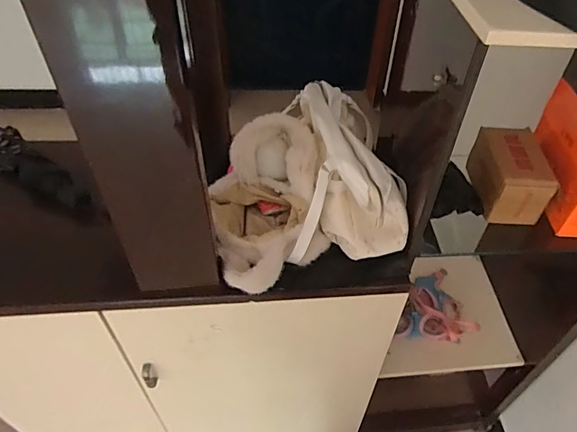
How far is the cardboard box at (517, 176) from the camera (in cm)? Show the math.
Endpoints: (511, 129), (511, 226)
Physical size ≈ 18.8 cm
Size in pixels = 226 − 129 = 97 px
Focal length ≈ 440 px
Distance from the camera = focal length × physical size ÷ size in pixels = 440 × 18.8 ÷ 97 = 85.3 cm
